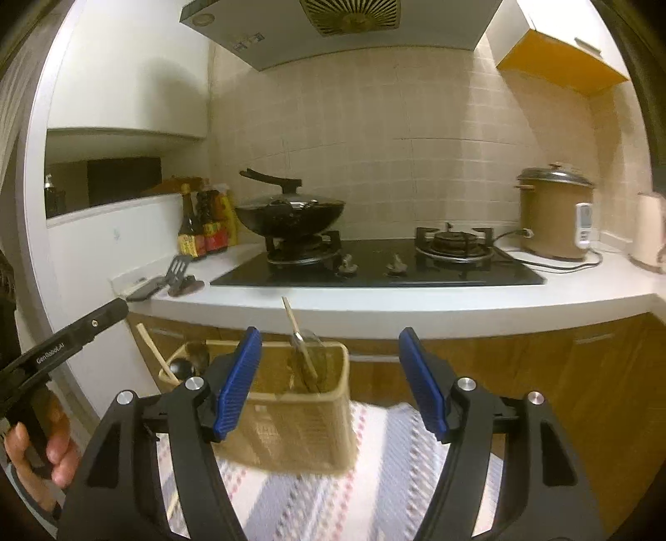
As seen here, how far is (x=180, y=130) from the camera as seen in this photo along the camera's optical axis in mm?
764

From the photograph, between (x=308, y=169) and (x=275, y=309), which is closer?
(x=275, y=309)

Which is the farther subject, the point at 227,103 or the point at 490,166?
the point at 227,103

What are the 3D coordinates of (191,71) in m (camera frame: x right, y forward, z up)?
(-0.598, 0.720, 0.853)

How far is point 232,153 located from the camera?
94.9cm

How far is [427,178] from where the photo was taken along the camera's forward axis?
0.82 m

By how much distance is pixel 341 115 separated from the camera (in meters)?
0.82

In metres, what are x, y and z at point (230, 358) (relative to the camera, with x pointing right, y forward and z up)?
(-0.040, 0.092, -0.035)

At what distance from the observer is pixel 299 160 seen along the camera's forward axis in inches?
35.68

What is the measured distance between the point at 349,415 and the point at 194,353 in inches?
6.95

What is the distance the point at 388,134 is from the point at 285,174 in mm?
418

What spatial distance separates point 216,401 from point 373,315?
320 millimetres

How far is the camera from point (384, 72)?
0.72m

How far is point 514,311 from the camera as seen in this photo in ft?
1.05

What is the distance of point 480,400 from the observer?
0.06m

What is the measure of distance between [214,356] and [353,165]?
0.81 metres

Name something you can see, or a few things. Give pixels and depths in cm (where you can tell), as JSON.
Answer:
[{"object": "lidded wok", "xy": [291, 212], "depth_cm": 54.8}, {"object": "white worktop", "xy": [416, 304], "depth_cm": 37.5}, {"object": "black hob", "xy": [374, 270], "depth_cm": 52.8}, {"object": "wooden stick", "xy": [293, 323]}, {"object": "dark ladle", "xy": [182, 366], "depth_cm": 22.6}, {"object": "brown rice cooker", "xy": [556, 215]}]

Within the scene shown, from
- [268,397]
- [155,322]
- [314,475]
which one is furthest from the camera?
[155,322]
